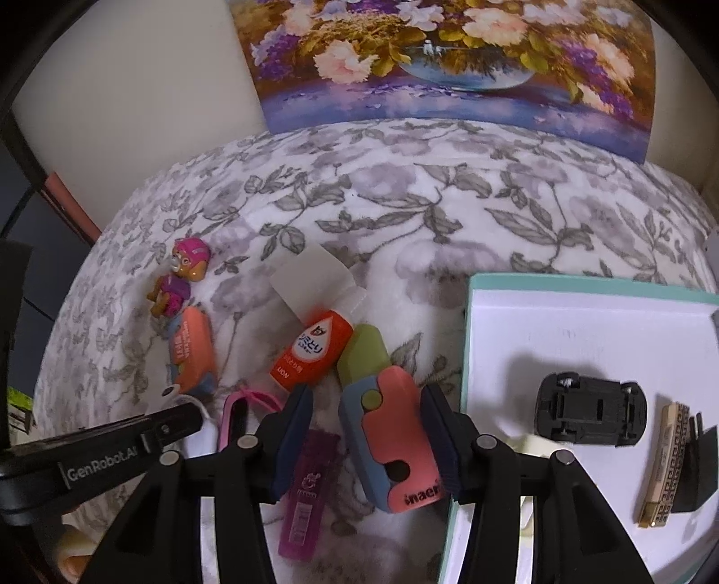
### If you cut out the bottle near (x=305, y=361) and the black toy car near (x=580, y=410) and pasted them in a row keeping their left-to-right order, which would be leftmost, the black toy car near (x=580, y=410) or the bottle near (x=305, y=361)?
(a) the black toy car
(b) the bottle
b

### For a viewer looking at a mirror reflection of this photo, which item sits on the right-hand side, the bottle near (x=305, y=361) or the black toy car near (x=580, y=410)?
(a) the black toy car
(b) the bottle
b

### If a ripple spread out evenly in all directions from the camera, which object would it pass first, the bottle near (x=305, y=361) or the black toy car near (x=580, y=410)?
(a) the bottle
(b) the black toy car
b

